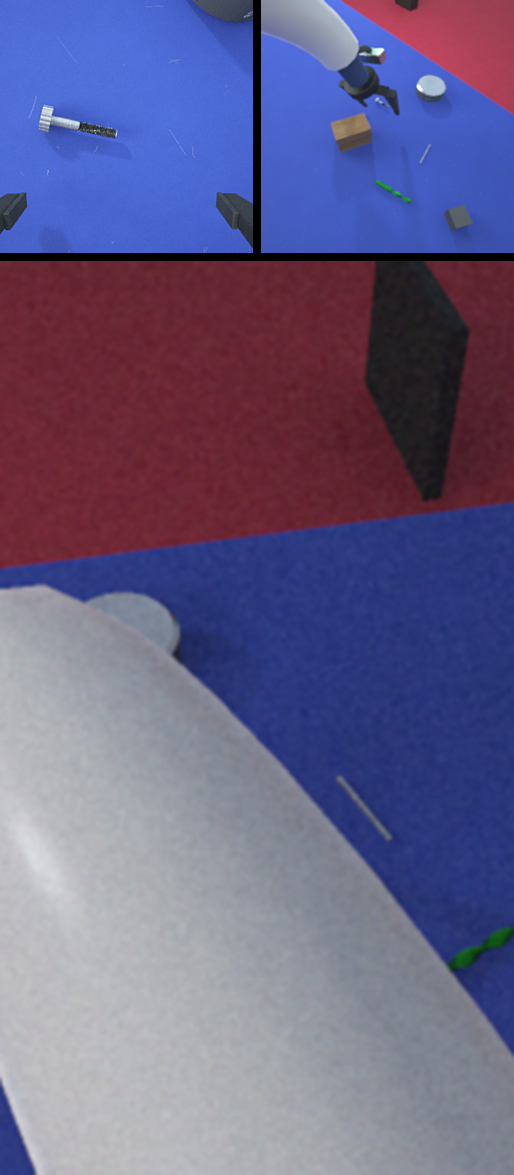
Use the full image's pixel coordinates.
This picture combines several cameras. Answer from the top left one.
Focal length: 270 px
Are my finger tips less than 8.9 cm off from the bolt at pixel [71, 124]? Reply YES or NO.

YES

